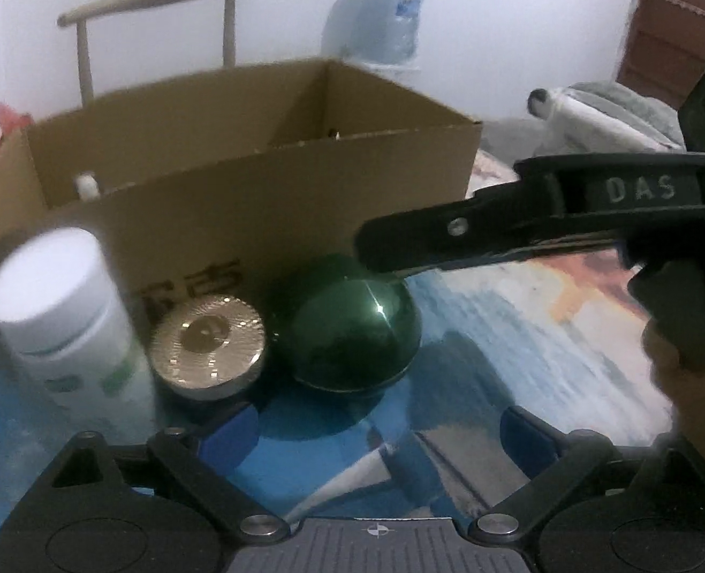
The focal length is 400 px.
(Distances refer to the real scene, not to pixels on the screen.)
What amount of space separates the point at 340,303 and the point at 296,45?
1.640m

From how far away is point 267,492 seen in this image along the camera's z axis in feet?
0.528

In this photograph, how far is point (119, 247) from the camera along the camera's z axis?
5.87 inches

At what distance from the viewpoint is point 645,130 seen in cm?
50.6

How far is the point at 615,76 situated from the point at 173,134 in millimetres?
3199

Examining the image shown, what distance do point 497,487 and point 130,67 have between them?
5.458 feet

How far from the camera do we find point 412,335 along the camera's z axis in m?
0.187

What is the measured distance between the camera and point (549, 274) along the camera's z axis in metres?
0.295

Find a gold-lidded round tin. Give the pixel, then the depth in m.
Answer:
[210,345], 0.168 m

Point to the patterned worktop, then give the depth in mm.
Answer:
(513, 326), 248 mm

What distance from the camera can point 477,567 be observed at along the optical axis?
48 millimetres

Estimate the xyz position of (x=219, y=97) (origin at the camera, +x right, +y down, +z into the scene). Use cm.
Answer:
(-12.1, -17.1, 32.0)

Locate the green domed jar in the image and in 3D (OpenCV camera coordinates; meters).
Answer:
[349,323], at (-0.001, 0.016, 0.172)

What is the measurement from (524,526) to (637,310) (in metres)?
0.301

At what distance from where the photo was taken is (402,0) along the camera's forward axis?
126.3cm

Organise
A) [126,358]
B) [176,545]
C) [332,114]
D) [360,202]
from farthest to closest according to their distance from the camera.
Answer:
[332,114], [360,202], [126,358], [176,545]

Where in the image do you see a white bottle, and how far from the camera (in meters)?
(58, 315), 0.103 meters

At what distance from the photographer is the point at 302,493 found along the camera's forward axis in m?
0.162

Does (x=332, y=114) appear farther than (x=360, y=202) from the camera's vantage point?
Yes

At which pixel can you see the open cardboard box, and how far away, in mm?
[250, 176], 164 mm

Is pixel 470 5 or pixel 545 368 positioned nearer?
pixel 545 368

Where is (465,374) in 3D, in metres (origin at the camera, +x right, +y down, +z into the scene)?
(0.064, 0.050, 0.218)
